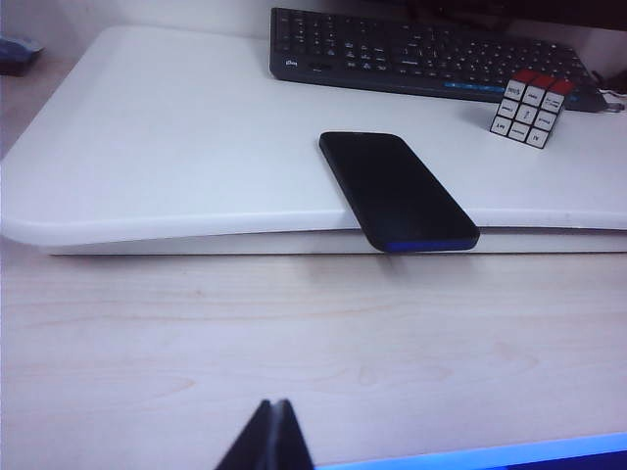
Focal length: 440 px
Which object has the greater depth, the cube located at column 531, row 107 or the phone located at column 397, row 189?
The cube.
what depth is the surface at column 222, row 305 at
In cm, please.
31.1 centimetres.
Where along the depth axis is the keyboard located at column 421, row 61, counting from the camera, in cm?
56.1 centimetres.
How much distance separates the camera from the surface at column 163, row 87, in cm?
45.4 centimetres.
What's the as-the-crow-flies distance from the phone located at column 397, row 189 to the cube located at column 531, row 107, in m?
0.212 metres.
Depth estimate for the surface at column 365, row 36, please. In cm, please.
57.3 centimetres.
